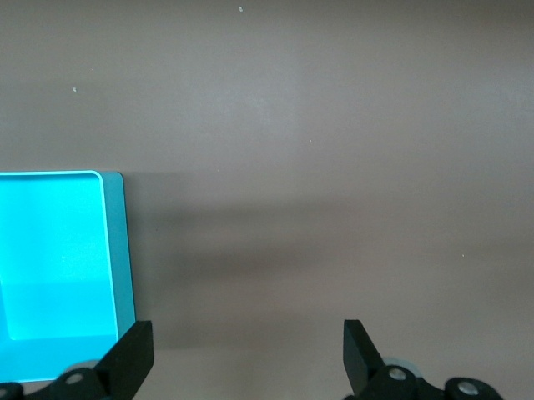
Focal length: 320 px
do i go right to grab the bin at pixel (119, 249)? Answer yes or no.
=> No
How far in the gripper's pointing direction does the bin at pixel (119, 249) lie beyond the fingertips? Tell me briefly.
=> 35.1 cm more.
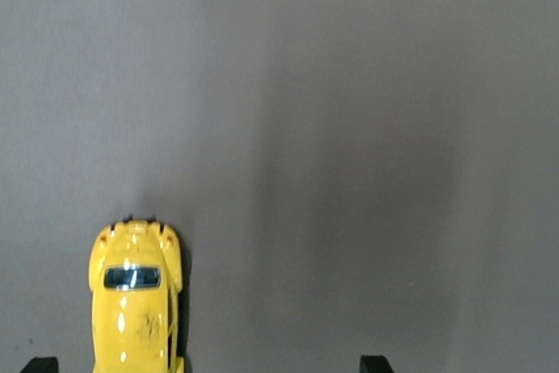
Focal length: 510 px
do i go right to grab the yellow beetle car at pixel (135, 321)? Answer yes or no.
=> No
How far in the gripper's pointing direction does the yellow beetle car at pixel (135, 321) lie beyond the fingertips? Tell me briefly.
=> 6.8 cm more.
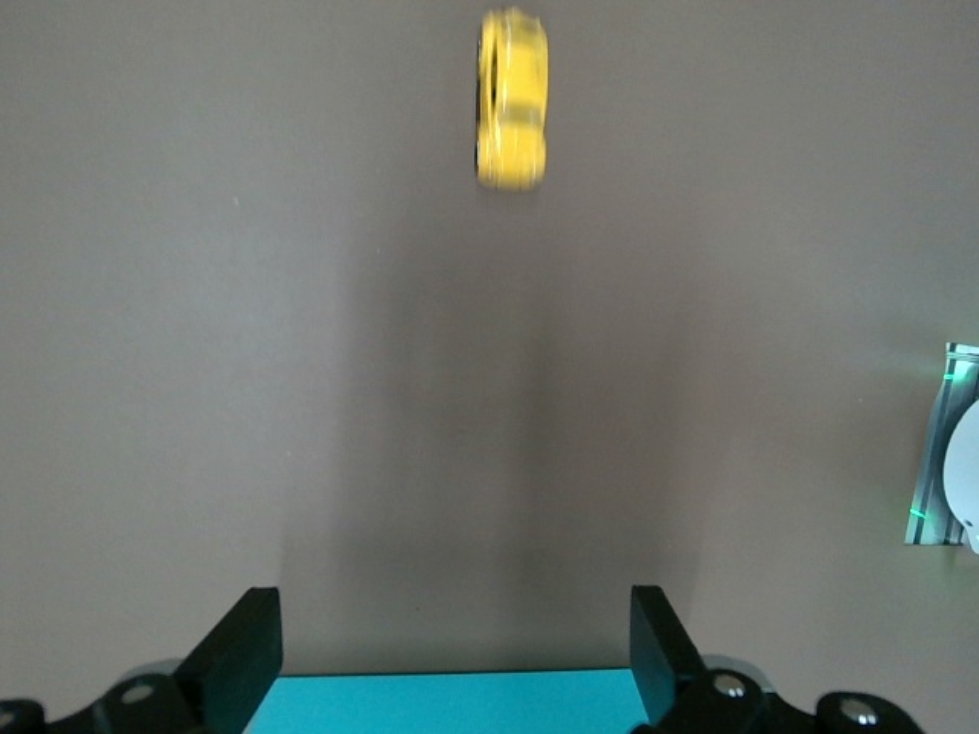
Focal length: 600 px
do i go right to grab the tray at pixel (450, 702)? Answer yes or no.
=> No
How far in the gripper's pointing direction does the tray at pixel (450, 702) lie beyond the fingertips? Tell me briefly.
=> 23.7 cm more.
